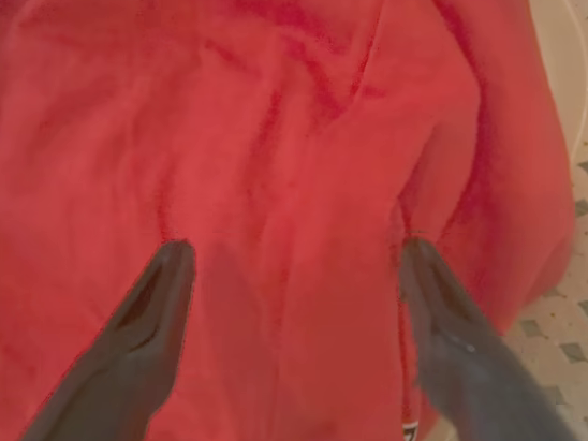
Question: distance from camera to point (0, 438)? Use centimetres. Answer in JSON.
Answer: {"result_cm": 15.4}

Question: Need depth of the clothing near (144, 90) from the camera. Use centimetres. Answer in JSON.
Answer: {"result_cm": 13.8}

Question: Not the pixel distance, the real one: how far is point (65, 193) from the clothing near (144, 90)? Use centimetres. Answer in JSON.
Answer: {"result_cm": 3.4}

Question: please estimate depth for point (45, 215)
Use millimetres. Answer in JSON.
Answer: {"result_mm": 144}

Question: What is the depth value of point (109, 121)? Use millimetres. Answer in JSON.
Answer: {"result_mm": 138}

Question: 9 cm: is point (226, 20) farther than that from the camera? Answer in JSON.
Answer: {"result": true}

